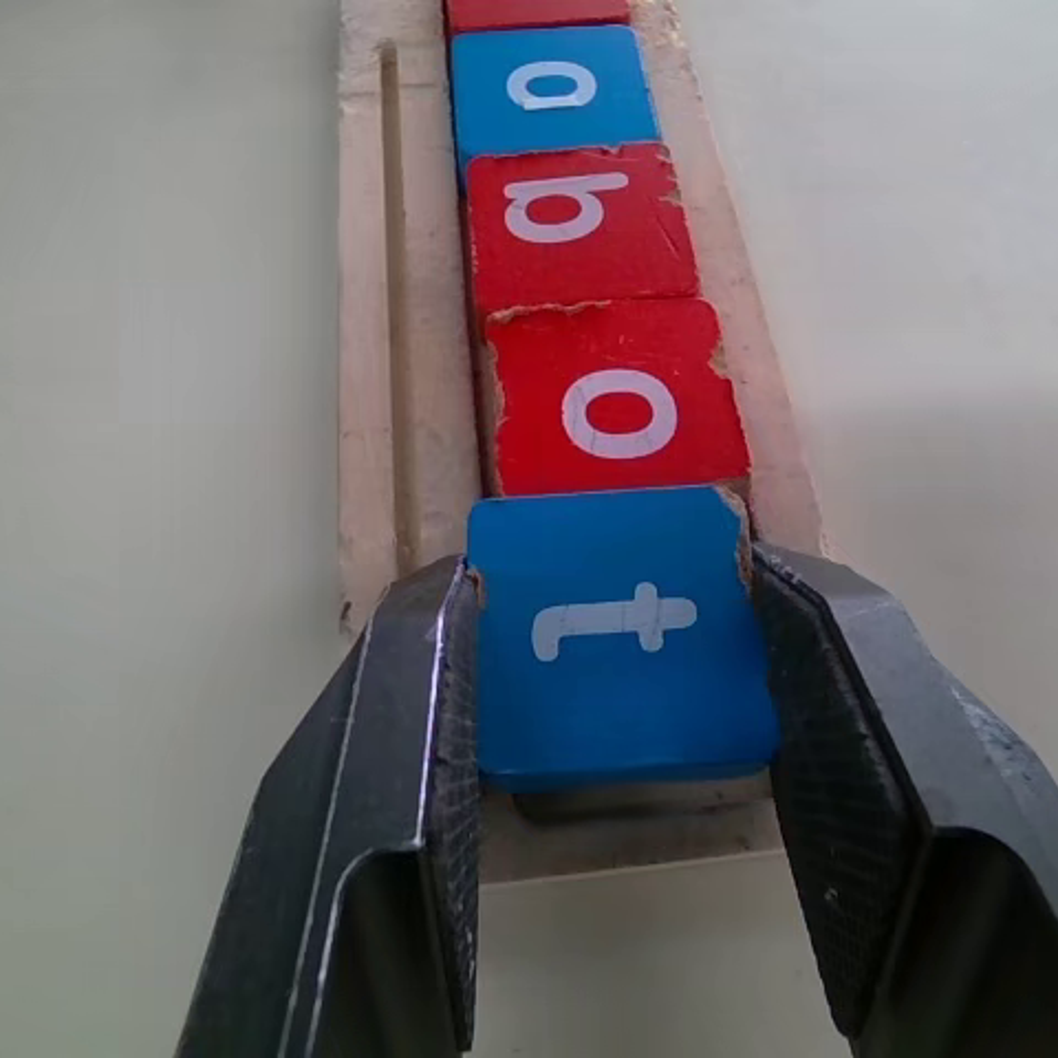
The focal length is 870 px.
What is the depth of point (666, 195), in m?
0.12
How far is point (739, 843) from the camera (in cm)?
9.2
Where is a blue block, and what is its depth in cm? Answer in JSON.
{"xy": [622, 660], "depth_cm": 9.0}
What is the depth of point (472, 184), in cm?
12.8
